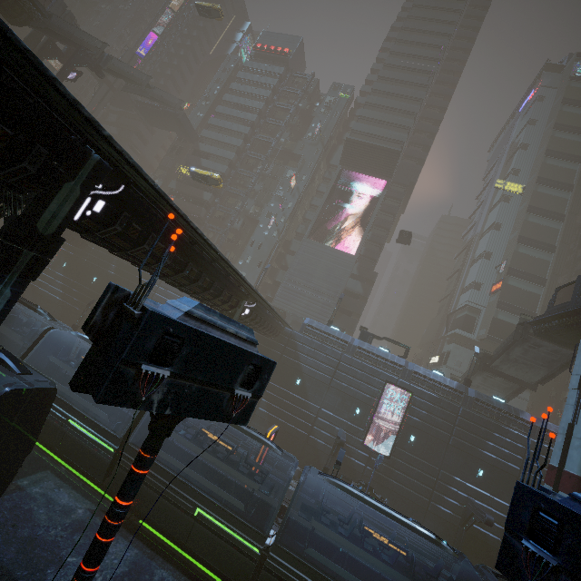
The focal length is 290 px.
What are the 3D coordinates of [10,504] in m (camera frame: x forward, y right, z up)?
(12.27, -11.83, -9.03)

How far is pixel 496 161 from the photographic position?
229ft

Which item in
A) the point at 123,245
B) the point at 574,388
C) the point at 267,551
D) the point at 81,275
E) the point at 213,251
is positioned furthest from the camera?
the point at 81,275

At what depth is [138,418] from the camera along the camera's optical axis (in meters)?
15.1

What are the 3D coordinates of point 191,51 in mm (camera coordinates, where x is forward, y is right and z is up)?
(67562, -23119, 55633)

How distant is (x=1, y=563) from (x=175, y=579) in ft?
20.8

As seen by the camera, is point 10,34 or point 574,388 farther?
point 574,388

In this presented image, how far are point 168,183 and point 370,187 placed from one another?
1709 inches

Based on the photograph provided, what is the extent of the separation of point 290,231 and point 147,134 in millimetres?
39122

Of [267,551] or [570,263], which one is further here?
[570,263]

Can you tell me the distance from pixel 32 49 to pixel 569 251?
9256 cm

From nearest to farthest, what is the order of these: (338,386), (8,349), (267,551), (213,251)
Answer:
(213,251) < (267,551) < (8,349) < (338,386)

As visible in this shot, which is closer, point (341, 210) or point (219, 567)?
point (219, 567)

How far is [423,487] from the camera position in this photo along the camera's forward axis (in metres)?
26.5

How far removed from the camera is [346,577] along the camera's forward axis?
11758mm

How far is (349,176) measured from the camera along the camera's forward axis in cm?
6856

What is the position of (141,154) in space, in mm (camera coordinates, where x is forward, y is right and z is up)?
(64500, -33157, 30134)

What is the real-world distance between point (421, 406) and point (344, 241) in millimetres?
45306

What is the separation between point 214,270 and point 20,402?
844 centimetres

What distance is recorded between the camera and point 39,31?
34062 millimetres

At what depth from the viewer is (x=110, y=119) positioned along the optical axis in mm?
63438

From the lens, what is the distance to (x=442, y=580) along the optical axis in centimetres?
2027

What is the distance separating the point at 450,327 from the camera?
5419 cm
